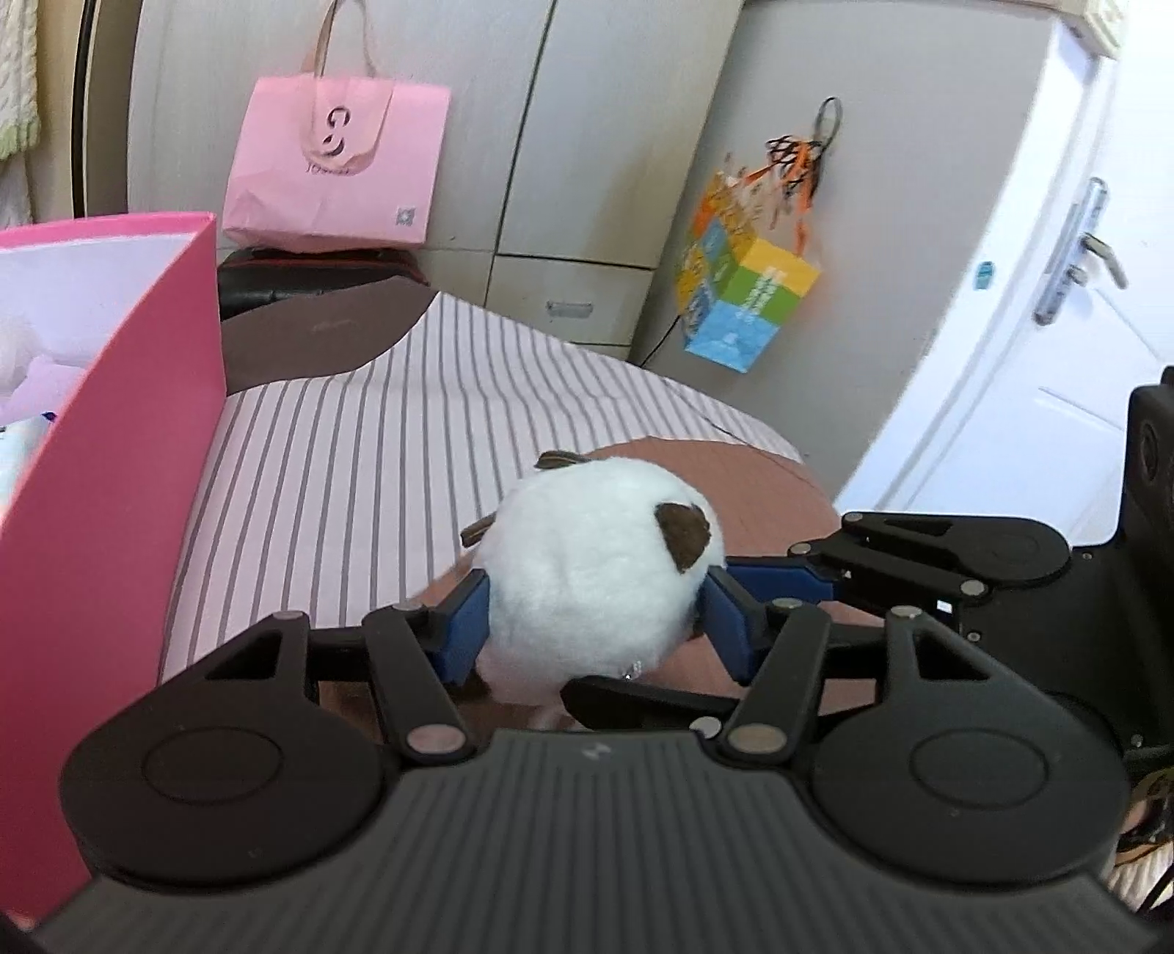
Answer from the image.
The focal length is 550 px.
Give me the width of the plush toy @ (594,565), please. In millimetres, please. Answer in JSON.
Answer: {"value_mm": 60}
